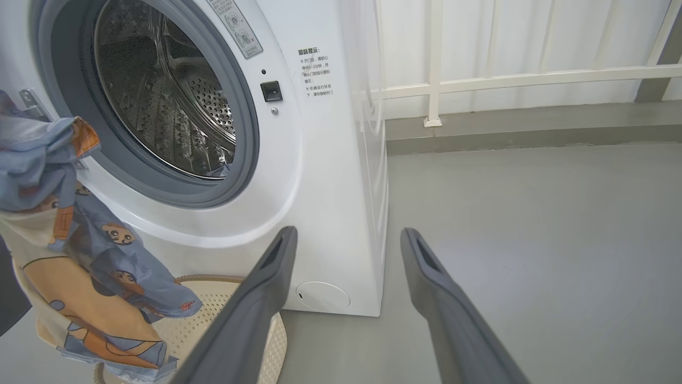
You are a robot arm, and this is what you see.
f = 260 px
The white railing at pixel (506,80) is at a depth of 0.926 m.
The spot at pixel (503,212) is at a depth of 0.693 m.
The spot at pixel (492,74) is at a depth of 0.953 m.
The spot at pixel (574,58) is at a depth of 0.881 m.
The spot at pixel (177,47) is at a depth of 0.553 m.
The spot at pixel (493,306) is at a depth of 0.484 m.
